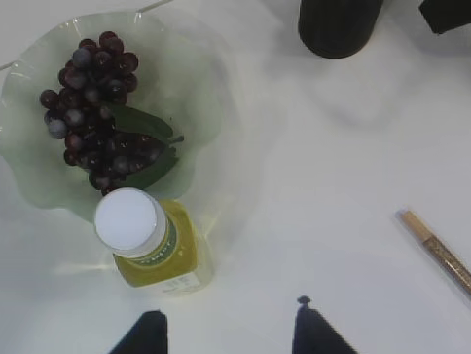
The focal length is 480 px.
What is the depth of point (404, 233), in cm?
47.0
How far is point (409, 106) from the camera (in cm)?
50.2
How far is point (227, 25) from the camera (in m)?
0.540
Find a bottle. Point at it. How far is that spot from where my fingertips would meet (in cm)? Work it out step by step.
Where the fingertips would meet: at (230, 344), depth: about 12.0 cm
Bottle: at (150, 234), depth: about 28.0 cm
Ahead = object depth - fingertip depth = 28.0 - 12.0 = 16.0 cm
Right of the fingertips: about -4.4 cm
Down from the fingertips: about -2.2 cm
Straight-line distance = sqrt(ahead^2 + right^2 + down^2) = sqrt(16.0^2 + (-4.4)^2 + (-2.2)^2) = 16.7 cm
